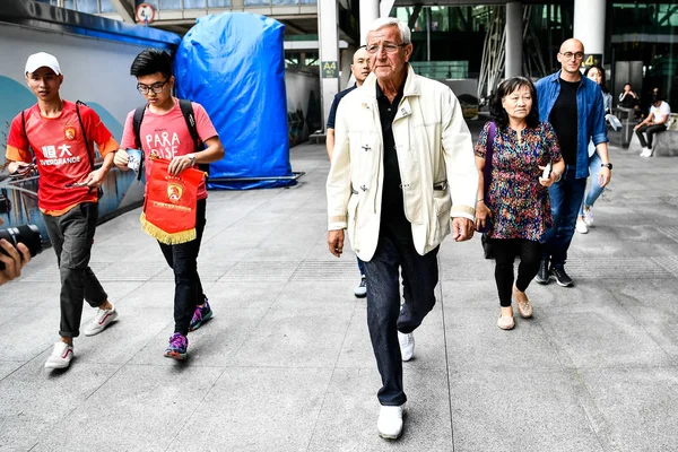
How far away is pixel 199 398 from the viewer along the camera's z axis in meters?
3.46

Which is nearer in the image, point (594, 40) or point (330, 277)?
point (330, 277)

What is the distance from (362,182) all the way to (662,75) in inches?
1112

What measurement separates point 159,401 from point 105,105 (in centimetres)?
676

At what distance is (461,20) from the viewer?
1818 inches

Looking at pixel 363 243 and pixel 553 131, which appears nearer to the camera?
pixel 363 243

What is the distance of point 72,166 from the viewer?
410 centimetres

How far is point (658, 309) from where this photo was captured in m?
4.55

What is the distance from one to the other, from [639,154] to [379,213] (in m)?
13.9

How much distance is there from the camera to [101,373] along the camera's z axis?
152 inches

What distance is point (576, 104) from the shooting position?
4.80m

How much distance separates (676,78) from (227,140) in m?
22.3

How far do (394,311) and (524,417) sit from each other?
2.74 feet

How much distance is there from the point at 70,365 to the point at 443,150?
2.66 meters

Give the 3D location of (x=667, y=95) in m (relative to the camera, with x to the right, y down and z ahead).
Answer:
(13.49, -5.36, 26.31)

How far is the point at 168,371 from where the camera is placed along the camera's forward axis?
151 inches

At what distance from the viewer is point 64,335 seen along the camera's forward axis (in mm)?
4004

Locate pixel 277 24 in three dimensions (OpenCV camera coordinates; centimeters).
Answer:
(-106, -348, 1105)

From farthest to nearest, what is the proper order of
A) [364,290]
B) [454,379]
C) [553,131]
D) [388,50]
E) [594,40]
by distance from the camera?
[594,40] → [364,290] → [553,131] → [454,379] → [388,50]

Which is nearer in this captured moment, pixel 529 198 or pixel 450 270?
pixel 529 198

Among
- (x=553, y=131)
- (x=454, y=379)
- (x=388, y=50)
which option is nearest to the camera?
(x=388, y=50)

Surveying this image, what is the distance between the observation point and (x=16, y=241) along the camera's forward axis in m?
2.18

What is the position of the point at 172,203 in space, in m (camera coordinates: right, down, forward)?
(-1.00, -0.13, 3.83)
